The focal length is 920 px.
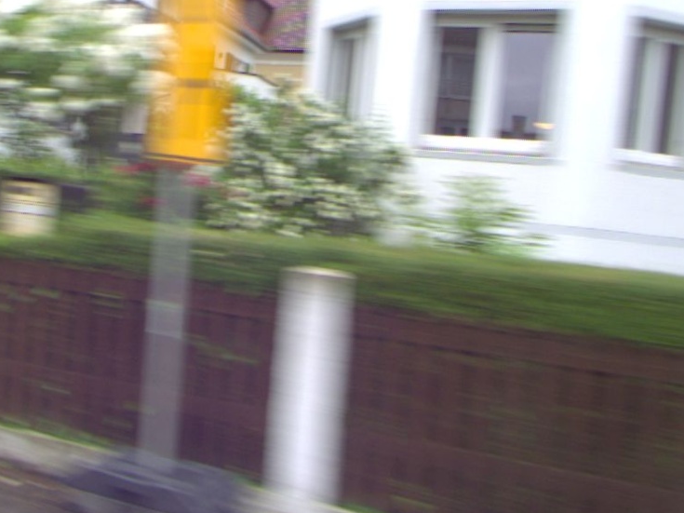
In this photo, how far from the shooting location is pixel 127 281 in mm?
4589

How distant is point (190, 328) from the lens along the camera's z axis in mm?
4558

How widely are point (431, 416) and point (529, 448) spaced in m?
0.43

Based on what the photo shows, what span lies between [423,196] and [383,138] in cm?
77

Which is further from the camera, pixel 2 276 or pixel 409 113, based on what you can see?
pixel 409 113

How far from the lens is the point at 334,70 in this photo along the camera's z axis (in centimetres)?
1162

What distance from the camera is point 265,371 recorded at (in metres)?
4.43

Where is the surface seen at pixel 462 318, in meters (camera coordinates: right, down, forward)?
(0.50, 0.26, 4.09)

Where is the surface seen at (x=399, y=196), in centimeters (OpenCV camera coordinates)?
(57, -61, 1000)

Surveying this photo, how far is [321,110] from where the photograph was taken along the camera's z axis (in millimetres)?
10330

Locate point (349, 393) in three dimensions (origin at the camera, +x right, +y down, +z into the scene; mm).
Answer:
(22, 597, 4225)

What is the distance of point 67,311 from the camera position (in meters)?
4.66

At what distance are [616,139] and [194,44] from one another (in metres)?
6.87

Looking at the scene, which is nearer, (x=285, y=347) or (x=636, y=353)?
(x=636, y=353)

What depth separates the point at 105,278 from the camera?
462 centimetres

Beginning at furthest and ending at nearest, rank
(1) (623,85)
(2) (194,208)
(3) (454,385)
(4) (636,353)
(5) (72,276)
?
1. (1) (623,85)
2. (2) (194,208)
3. (5) (72,276)
4. (3) (454,385)
5. (4) (636,353)

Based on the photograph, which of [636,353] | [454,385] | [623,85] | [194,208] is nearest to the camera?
[636,353]

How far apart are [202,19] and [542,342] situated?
1.97 meters

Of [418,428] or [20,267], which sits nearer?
[418,428]

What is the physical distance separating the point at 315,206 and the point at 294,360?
6095 mm

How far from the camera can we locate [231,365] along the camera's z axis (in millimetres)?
4357

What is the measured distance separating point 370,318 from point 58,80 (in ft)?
8.76

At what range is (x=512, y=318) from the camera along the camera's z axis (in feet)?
13.5
